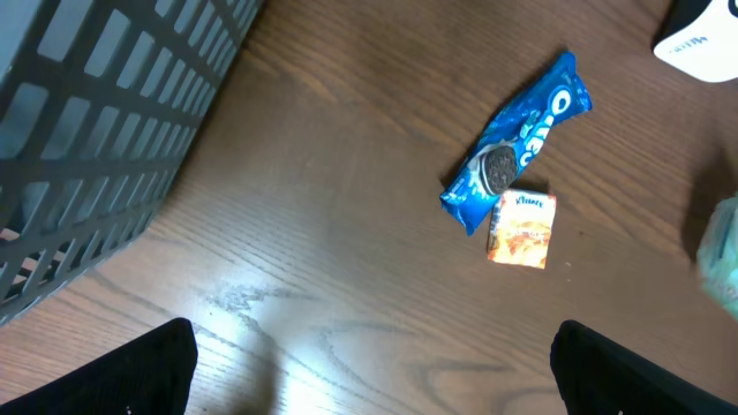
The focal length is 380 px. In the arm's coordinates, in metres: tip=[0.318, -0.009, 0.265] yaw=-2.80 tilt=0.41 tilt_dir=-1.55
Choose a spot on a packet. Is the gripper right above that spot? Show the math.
Packet: at (555, 99)
Where the gripper would land: (332, 224)
Gap right in the picture: about 0.200 m
Gap up in the picture: about 0.118 m
Picture right, in the arm's axes = (cos(yaw), sin(yaw)) = (cos(-2.80), sin(-2.80)) = (-0.942, -0.335)
Picture up, in the arm's axes = (-sin(yaw), cos(yaw)) = (0.335, -0.942)
Move = gap right * picture right + gap up * picture up = 0.200 * (-0.942, -0.335) + 0.118 * (0.335, -0.942) = (-0.149, -0.178) m
Target = tip + move = (0.318, -0.009) + (-0.149, -0.178) = (0.169, -0.187) m
Distance to move = sqrt((-0.149)^2 + (-0.178)^2) = 0.232 m
Lined up (within 0.02 m)? 0.232 >= 0.02, so no
